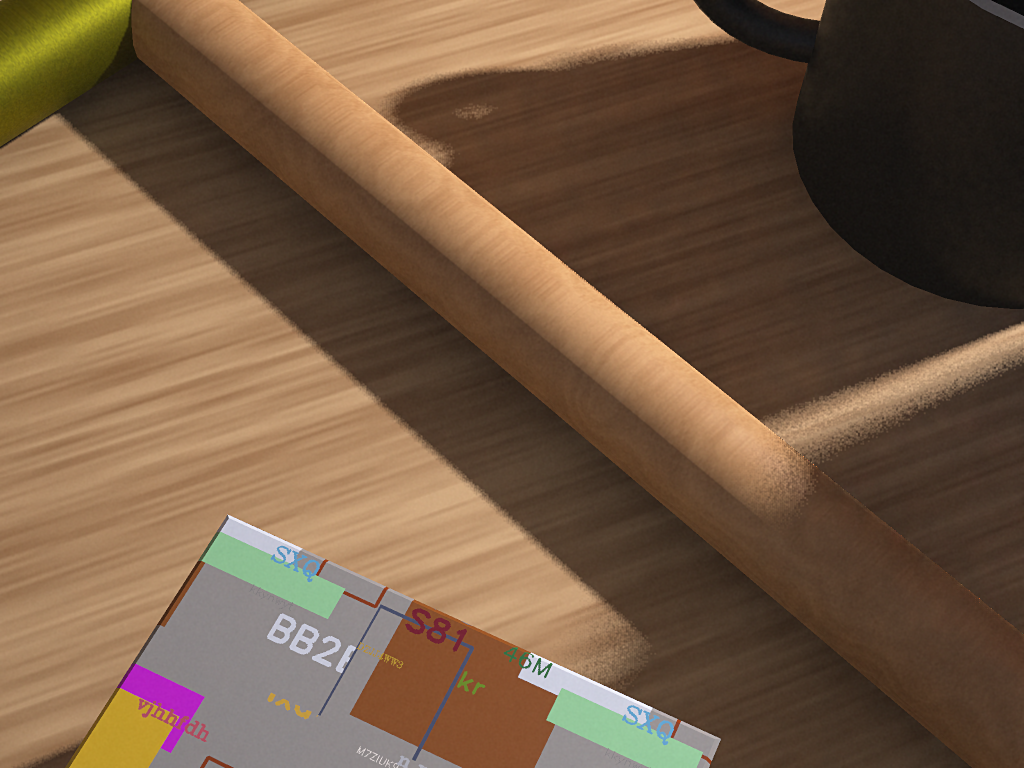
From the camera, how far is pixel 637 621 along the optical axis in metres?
0.333

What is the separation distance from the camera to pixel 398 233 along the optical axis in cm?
35.5

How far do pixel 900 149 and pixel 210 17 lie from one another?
0.502 feet

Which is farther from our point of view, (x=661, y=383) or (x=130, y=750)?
(x=661, y=383)

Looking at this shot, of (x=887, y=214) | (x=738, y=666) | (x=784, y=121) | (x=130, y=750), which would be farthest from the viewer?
(x=784, y=121)

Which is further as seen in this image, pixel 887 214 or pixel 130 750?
pixel 887 214

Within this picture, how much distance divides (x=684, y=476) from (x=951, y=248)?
8.6 centimetres

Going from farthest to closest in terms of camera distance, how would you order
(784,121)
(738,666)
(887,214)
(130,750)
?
(784,121)
(887,214)
(738,666)
(130,750)

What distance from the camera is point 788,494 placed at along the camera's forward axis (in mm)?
321

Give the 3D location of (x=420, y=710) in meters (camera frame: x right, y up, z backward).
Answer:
(-0.014, -0.049, -0.255)

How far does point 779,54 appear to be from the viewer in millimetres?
392

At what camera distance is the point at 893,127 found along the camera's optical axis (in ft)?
1.153

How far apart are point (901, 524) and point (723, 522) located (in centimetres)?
4.6

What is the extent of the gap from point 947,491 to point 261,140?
0.164m

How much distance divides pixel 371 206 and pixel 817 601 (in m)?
0.123

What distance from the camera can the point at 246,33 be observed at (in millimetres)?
376

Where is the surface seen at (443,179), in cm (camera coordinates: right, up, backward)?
(-1.4, 4.3, -35.9)

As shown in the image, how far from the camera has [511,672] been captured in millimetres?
259

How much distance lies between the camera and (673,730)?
0.838ft

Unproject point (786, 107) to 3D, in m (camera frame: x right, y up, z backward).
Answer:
(0.066, 0.066, -0.407)

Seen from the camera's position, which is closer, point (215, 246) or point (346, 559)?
point (346, 559)

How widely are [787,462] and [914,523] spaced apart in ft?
0.130

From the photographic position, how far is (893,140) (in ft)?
1.160
